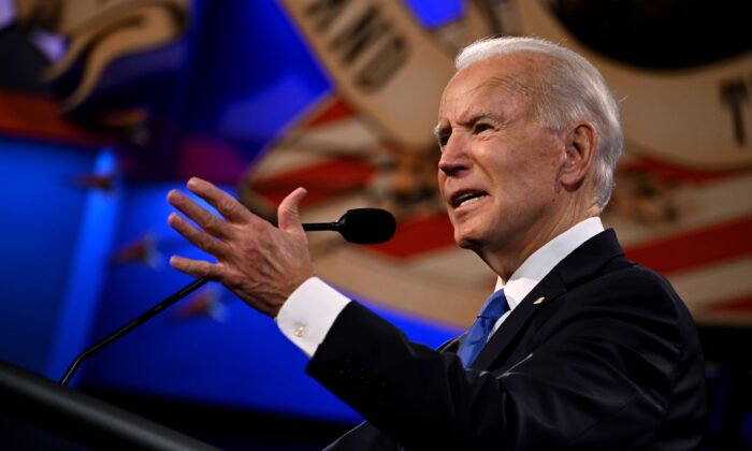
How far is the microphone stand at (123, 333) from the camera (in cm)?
440.5
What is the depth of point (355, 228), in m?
4.39
